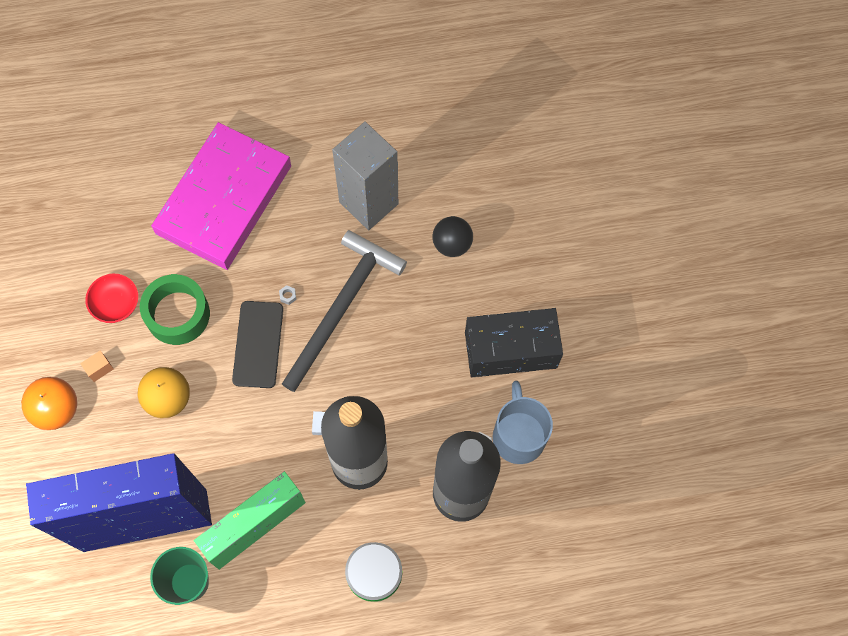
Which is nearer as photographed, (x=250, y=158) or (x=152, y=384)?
(x=152, y=384)

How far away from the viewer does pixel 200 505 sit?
1.72 metres

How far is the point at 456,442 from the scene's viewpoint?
158.7 cm

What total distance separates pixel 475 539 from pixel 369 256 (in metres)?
0.49

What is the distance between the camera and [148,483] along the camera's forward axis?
5.118 ft

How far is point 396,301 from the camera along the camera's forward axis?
193.0 centimetres

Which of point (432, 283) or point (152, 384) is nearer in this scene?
point (152, 384)

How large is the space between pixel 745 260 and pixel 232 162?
86.7cm

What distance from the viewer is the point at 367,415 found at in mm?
1587

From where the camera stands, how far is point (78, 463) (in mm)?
1838

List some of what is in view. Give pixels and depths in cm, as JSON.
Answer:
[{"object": "nut", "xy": [285, 290], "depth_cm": 192.4}, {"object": "block", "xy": [97, 366], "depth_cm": 185.3}]

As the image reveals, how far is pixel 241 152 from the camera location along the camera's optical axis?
1.97 meters

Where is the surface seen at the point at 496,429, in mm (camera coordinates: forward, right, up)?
(1782, 109, -168)

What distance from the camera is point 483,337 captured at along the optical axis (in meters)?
1.83

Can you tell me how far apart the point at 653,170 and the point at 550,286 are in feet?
0.92

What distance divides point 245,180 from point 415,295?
33.9 cm

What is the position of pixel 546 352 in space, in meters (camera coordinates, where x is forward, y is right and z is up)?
(1.821, 0.189, -0.054)

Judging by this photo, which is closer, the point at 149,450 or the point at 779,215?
the point at 149,450
